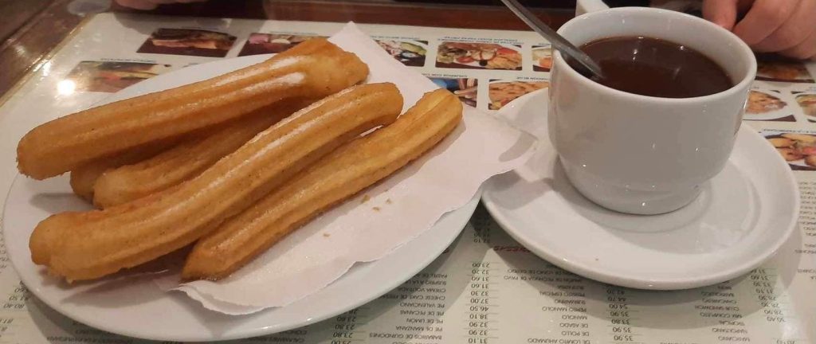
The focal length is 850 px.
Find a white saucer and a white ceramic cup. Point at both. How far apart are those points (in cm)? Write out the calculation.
White saucer: at (646, 240), depth ≈ 39.1 cm
White ceramic cup: at (646, 127), depth ≈ 36.5 cm
Gap in the image plane ≈ 5.2 cm
Depth gap = 39.1 − 36.5 = 2.6 cm
Straight-line distance = √(gap in the image plane² + depth gap²) = √(5.2² + 2.6²) = 5.8 cm
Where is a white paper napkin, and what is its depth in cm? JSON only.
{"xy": [390, 199], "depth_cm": 40.5}
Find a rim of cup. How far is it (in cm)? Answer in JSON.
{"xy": [676, 15], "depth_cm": 41.2}
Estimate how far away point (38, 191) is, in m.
0.399
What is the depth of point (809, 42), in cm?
55.3
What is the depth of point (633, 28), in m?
0.417
